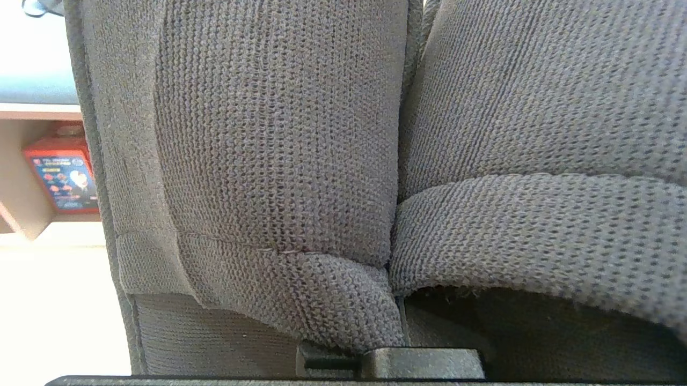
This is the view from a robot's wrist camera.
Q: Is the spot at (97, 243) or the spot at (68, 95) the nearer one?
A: spot at (68, 95)
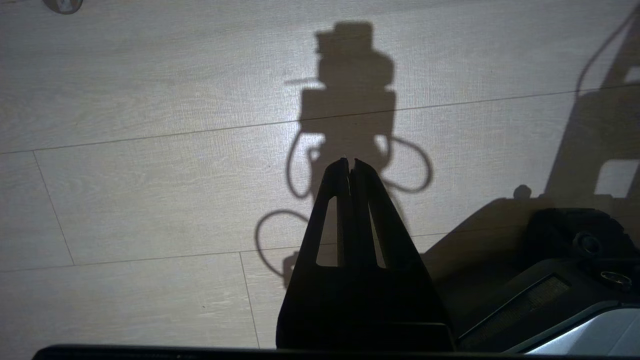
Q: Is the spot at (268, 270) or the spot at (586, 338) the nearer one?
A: spot at (586, 338)
